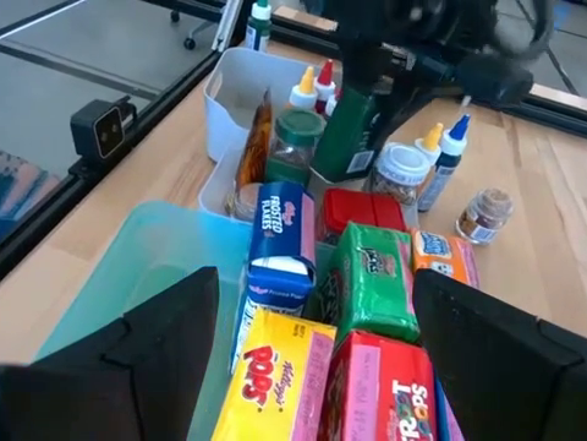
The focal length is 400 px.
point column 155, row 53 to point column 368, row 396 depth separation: 213 centimetres.
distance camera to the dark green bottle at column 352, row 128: 31 centimetres.
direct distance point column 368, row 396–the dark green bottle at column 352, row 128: 20 centimetres.
